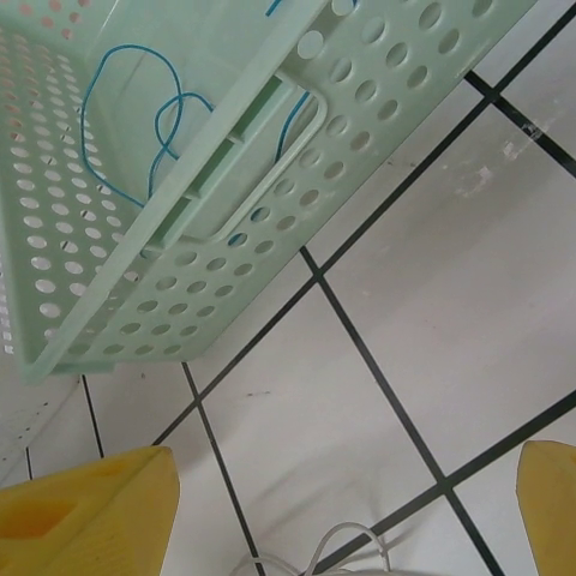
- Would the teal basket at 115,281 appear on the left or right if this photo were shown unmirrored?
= left
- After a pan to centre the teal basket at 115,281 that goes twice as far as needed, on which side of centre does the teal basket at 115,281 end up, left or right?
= right
